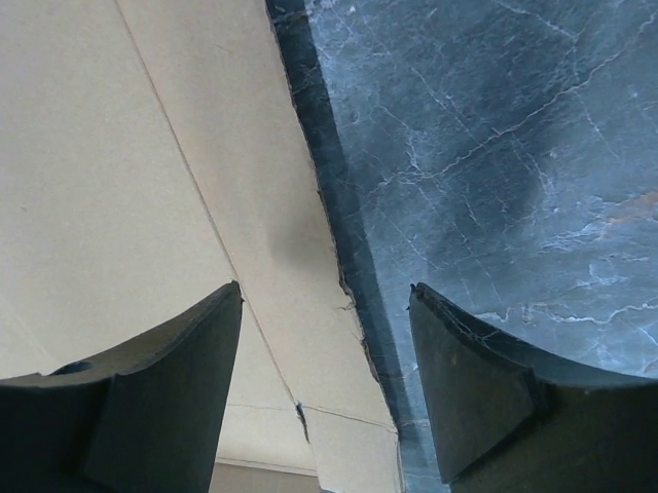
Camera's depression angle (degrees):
55
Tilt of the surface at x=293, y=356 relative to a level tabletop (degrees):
1
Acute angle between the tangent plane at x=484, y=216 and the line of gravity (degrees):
90
